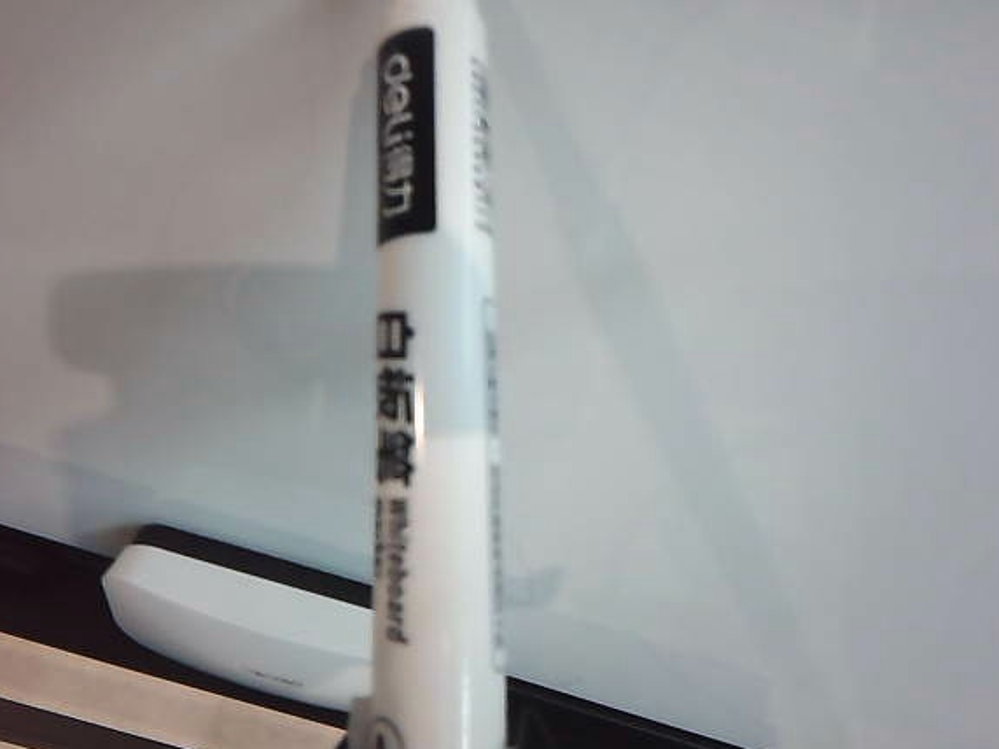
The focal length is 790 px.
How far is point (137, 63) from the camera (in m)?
0.15
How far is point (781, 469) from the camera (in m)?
0.20
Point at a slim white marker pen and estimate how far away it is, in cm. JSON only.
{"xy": [436, 730], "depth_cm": 8.5}
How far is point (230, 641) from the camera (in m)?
0.28
